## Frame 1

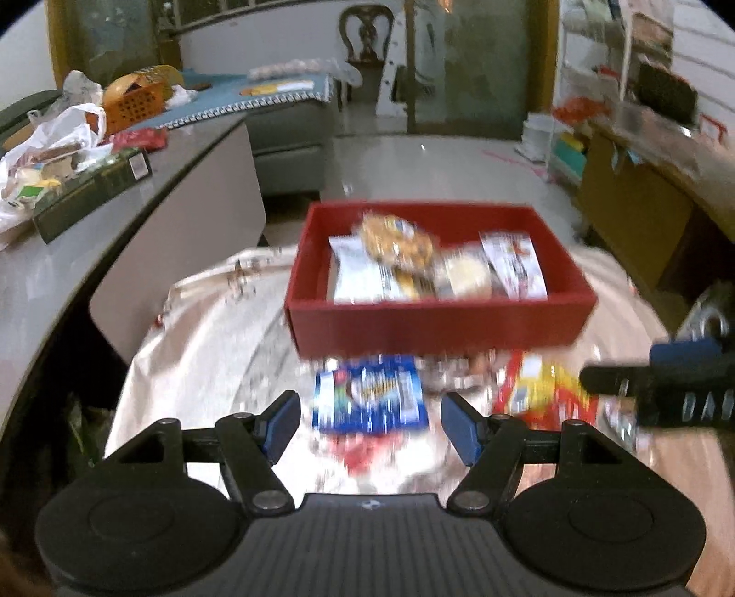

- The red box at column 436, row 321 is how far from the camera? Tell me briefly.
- 11.0 inches, roughly.
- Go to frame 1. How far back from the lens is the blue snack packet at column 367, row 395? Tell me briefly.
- Maybe 10.7 inches.
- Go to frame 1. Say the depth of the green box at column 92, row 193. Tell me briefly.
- 12.4 inches.
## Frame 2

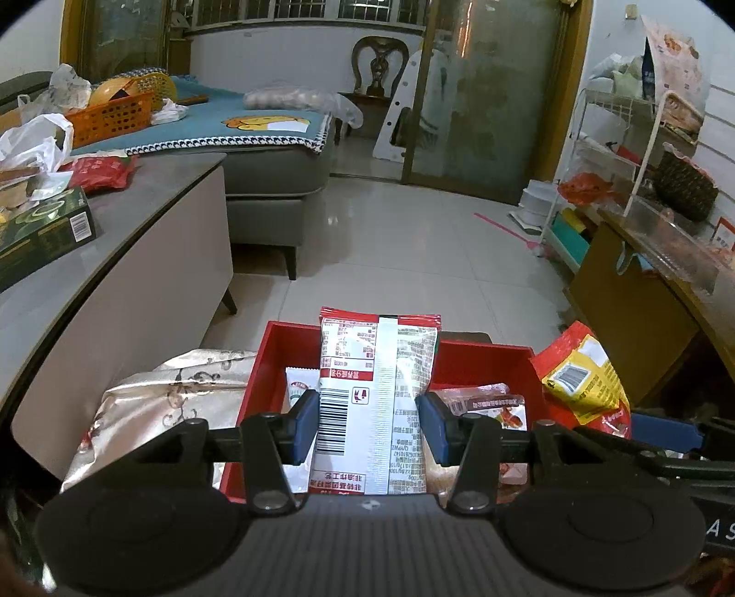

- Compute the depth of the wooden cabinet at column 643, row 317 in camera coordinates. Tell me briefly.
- The camera is 21.6 inches from the wooden cabinet at column 643, row 317.
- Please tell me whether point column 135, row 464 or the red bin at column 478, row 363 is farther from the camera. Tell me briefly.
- The more distant is the red bin at column 478, row 363.
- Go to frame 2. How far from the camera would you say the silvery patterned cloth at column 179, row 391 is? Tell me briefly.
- I'd say 12.3 inches.
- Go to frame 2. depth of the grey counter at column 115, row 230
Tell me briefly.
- Close to 12.6 inches.
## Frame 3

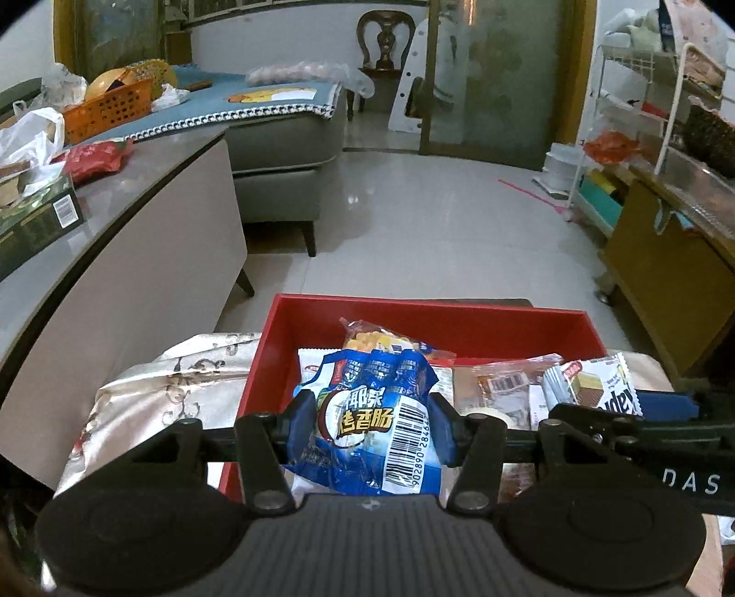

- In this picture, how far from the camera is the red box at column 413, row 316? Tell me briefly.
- It's roughly 11.0 inches from the lens.
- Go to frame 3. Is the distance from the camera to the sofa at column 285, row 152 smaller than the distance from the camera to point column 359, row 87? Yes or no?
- yes
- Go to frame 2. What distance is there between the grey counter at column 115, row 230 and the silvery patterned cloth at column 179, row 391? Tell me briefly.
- approx 8.4 inches
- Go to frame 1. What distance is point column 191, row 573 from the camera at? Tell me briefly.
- I'd estimate 1.4 inches.
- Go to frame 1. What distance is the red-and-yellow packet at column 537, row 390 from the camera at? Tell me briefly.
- The depth is 10.2 inches.
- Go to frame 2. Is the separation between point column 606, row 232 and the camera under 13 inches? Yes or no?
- no
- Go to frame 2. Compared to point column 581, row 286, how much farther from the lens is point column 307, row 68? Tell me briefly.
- Point column 307, row 68 is farther by 56.1 inches.
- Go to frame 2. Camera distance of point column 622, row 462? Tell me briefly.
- Estimated at 2.4 inches.
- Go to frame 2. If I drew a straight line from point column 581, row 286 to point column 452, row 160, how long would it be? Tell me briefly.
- 45.1 inches or so.
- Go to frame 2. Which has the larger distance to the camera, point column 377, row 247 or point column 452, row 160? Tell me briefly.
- point column 452, row 160
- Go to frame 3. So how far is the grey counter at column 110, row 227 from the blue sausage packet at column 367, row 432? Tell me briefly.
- It's about 12.8 inches.
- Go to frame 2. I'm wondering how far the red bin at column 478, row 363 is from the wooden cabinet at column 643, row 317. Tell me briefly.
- About 19.8 inches.
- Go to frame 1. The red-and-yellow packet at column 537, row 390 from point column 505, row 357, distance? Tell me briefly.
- Straight line: 2.2 inches.
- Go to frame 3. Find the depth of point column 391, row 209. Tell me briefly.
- It's roughly 43.6 inches from the lens.
